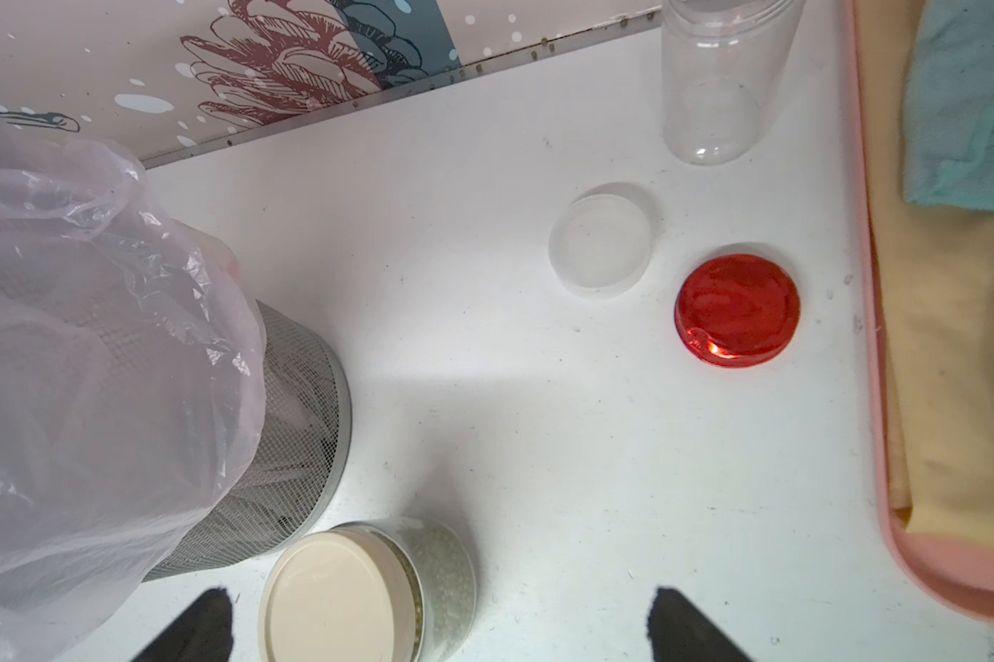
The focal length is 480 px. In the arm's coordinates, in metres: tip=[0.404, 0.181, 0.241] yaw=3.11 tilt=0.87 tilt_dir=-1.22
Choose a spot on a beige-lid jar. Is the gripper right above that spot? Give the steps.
Beige-lid jar: at (340, 628)
Going straight down, the gripper lands at: (587, 547)
Gap right in the picture ≈ -0.101 m
Gap up in the picture ≈ -0.031 m
Picture right, in the arm's axes = (cos(yaw), sin(yaw)) = (cos(3.11), sin(3.11)) = (-1.000, 0.032)
Picture up, in the arm's axes = (-sin(yaw), cos(yaw)) = (-0.032, -1.000)
Move = gap right * picture right + gap up * picture up = -0.101 * (-1.000, 0.032) + (-0.031) * (-0.032, -1.000) = (0.102, 0.028) m
Goal = tip + move = (0.404, 0.181) + (0.102, 0.028) = (0.506, 0.209) m
Distance to move = sqrt(0.102^2 + 0.028^2) = 0.106 m
Lined up (within 0.02 m)? 0.106 >= 0.02, so no
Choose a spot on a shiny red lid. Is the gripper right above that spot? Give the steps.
Shiny red lid: at (739, 311)
Going straight down, the gripper lands at: (587, 547)
Gap right in the picture ≈ 0.099 m
Gap up in the picture ≈ 0.124 m
Picture right, in the arm's axes = (cos(yaw), sin(yaw)) = (cos(3.11), sin(3.11)) = (-1.000, 0.032)
Picture up, in the arm's axes = (-sin(yaw), cos(yaw)) = (-0.032, -1.000)
Move = gap right * picture right + gap up * picture up = 0.099 * (-1.000, 0.032) + 0.124 * (-0.032, -1.000) = (-0.103, -0.121) m
Goal = tip + move = (0.404, 0.181) + (-0.103, -0.121) = (0.301, 0.060) m
Distance to move = sqrt((-0.103)^2 + (-0.121)^2) = 0.159 m
Lined up (within 0.02 m)? 0.159 >= 0.02, so no
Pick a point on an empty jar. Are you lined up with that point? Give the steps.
Empty jar: at (720, 58)
Going straight down, the gripper lands at: (587, 547)
Gap right in the picture ≈ 0.096 m
Gap up in the picture ≈ 0.219 m
Picture right, in the arm's axes = (cos(yaw), sin(yaw)) = (cos(3.11), sin(3.11)) = (-1.000, 0.032)
Picture up, in the arm's axes = (-sin(yaw), cos(yaw)) = (-0.032, -1.000)
Move = gap right * picture right + gap up * picture up = 0.096 * (-1.000, 0.032) + 0.219 * (-0.032, -1.000) = (-0.103, -0.216) m
Goal = tip + move = (0.404, 0.181) + (-0.103, -0.216) = (0.301, -0.035) m
Distance to move = sqrt((-0.103)^2 + (-0.216)^2) = 0.239 m
Lined up (within 0.02 m)? 0.239 >= 0.02, so no
